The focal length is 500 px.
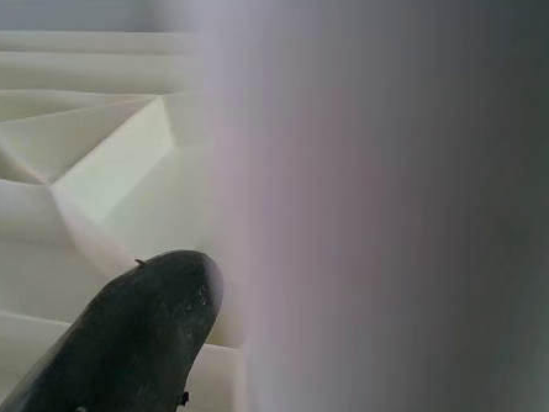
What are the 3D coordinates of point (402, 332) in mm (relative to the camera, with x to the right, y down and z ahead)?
(17, 16, 63)

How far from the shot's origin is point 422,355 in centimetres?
6.4

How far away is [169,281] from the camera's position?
0.276 feet

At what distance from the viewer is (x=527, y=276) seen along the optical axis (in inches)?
2.33

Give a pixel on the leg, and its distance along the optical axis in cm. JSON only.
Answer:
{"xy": [421, 226], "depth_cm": 5.6}

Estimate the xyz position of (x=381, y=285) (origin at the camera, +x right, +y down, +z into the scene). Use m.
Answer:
(0.013, 0.010, 0.061)

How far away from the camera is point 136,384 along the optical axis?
0.068 m

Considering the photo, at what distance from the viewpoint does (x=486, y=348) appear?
0.209 ft

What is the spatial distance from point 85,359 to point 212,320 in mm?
31

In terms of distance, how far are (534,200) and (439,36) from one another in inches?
0.86

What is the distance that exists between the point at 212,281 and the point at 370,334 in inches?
1.49

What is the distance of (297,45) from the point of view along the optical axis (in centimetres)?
5.4

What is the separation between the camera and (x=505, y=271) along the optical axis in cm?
5.8

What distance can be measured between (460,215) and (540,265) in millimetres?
15

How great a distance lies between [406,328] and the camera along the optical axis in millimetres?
63
